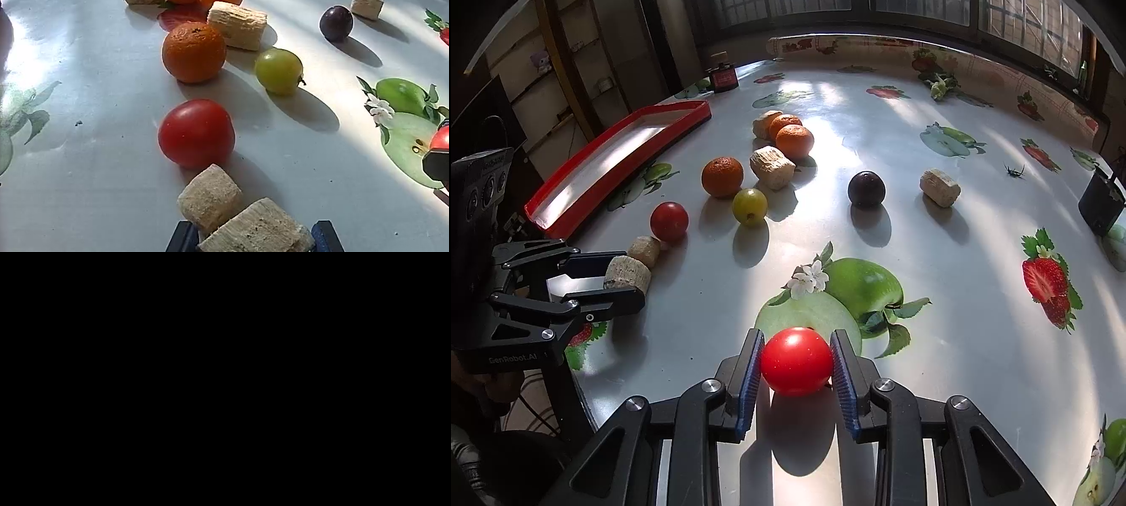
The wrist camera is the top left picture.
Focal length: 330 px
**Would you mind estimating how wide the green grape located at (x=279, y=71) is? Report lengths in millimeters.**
28 millimeters.

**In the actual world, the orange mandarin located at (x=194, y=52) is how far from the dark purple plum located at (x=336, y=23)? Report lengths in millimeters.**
117 millimeters.

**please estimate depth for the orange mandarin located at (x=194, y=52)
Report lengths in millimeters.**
164 millimeters.

